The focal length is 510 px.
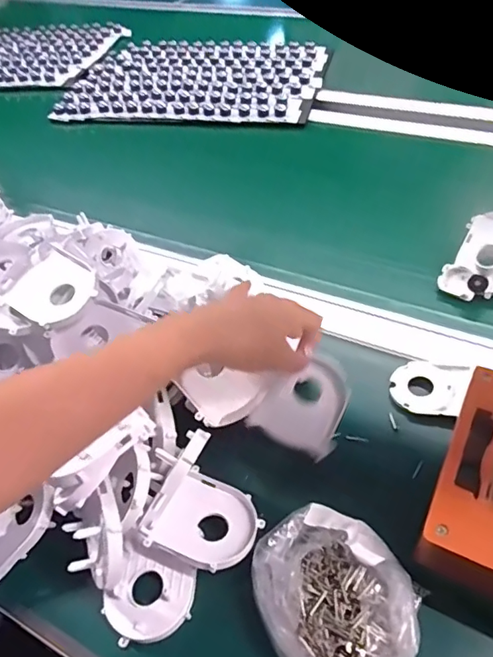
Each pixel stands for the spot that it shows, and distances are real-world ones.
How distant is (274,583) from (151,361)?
176 mm

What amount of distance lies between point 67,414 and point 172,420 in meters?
0.119

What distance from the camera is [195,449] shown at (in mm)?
366

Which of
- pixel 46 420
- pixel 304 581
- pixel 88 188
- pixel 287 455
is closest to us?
pixel 46 420

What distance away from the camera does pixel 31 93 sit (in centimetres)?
101.2

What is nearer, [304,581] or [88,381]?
[88,381]

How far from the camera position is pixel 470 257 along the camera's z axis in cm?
53.8

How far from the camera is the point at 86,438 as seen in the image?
1.039 feet

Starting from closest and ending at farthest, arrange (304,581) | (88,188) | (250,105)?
(304,581) → (250,105) → (88,188)

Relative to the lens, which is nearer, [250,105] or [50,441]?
[50,441]

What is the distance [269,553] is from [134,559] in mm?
102

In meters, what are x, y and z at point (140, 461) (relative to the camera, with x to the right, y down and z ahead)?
(-0.075, 0.093, 0.356)

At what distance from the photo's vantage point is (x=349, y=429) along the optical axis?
0.448m

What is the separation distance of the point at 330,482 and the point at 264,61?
83.9cm

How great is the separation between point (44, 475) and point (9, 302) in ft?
0.607

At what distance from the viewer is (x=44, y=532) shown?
37.9 centimetres

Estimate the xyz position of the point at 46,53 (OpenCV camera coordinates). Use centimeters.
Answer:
(-42.4, -58.4, 107.6)

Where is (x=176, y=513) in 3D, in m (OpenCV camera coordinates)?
(-0.053, 0.139, 0.381)

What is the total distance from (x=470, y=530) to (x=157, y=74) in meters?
0.936

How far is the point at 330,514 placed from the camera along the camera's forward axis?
37.0 centimetres

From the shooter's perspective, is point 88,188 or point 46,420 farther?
point 88,188

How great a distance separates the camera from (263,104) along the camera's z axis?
84.6cm

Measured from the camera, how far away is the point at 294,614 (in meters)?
0.340
